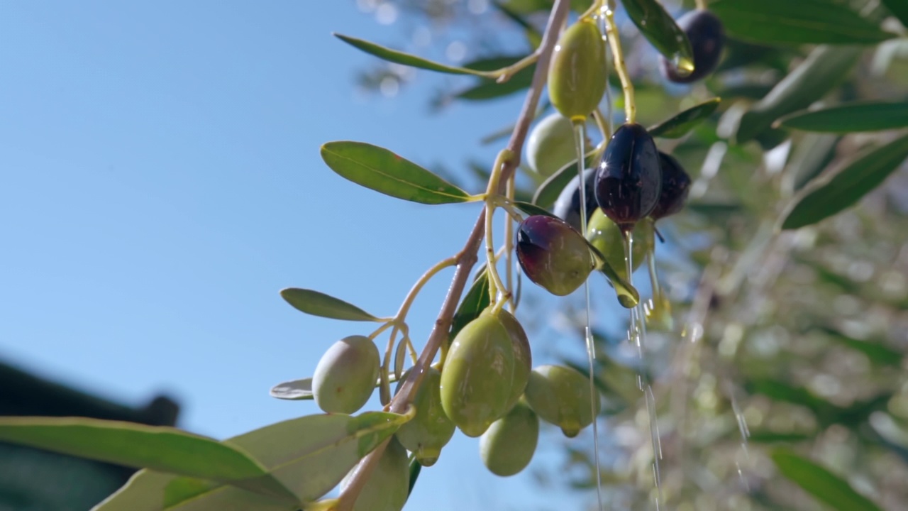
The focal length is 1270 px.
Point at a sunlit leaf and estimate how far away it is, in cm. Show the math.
Position in the image: (402, 57)
Edge pixels: (333, 34), (480, 75)
Apparent span = √((480 − 333)² + (75 − 34)²) = 153 px
True span ≈ 3.3 cm
Depth = focal length × true span / apparent span = 1270 × 3.3 / 153 = 27.4 cm
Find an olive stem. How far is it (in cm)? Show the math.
Position in the image: (620, 65)
Edge pixels: (606, 8), (634, 121)
Apparent span = √((634 − 606)² + (121 − 8)²) = 116 px
True span ≈ 2.2 cm
Depth = focal length × true span / apparent span = 1270 × 2.2 / 116 = 24.1 cm
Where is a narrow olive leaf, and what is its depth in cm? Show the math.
Position in the image: (279, 453)
Edge pixels: (93, 510), (404, 420)
Apparent span = √((404 − 93)² + (510 − 420)²) = 324 px
True span ≈ 5.0 cm
Depth = focal length × true span / apparent span = 1270 × 5.0 / 324 = 19.6 cm
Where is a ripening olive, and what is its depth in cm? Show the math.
Position in the image: (477, 375)
Edge pixels: (467, 436), (489, 311)
Apparent span = √((489 − 467)² + (436 − 311)²) = 127 px
True span ≈ 2.1 cm
Depth = focal length × true span / apparent span = 1270 × 2.1 / 127 = 21.0 cm
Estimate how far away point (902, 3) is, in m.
0.322
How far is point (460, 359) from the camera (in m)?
0.205
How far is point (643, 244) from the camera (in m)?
0.240
